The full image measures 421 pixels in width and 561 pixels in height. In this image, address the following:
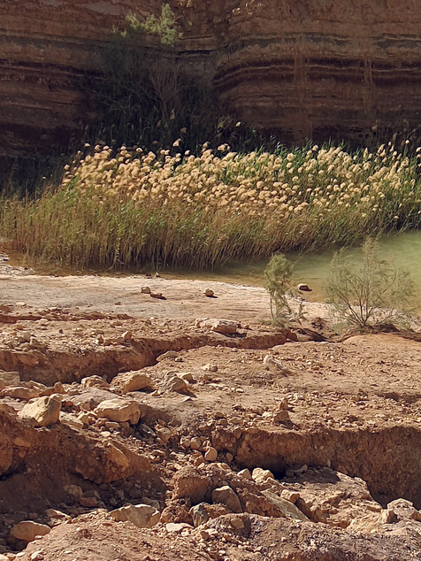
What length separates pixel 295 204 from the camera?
1049cm

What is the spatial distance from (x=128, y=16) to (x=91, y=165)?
5033 millimetres

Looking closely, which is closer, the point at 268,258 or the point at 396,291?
the point at 396,291

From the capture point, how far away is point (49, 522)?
8.62ft

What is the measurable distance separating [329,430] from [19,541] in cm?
141

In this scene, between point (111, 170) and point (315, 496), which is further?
point (111, 170)

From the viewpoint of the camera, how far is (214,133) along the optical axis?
14351mm

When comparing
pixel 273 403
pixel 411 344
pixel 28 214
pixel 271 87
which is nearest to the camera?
pixel 273 403

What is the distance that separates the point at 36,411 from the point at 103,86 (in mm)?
12101

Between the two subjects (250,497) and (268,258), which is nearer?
(250,497)

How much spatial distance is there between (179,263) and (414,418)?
18.8ft

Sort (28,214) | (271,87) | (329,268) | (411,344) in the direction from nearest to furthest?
(411,344) → (329,268) → (28,214) → (271,87)

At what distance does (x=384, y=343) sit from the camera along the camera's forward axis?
5378 millimetres

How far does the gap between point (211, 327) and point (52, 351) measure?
4.10 feet

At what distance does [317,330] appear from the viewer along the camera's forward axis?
6.01 m

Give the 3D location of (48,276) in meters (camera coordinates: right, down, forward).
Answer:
(-1.48, -0.03, 8.38)

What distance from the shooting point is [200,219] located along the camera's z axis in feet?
31.1

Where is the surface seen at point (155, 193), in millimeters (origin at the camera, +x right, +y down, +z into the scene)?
(-578, -916, 9676)

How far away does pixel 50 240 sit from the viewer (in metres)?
9.40

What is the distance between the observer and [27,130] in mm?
14015

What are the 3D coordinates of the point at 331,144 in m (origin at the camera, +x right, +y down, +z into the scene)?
(1.92, -2.15, 14.33)

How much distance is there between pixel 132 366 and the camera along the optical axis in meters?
4.29

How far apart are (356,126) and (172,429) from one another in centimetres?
1202
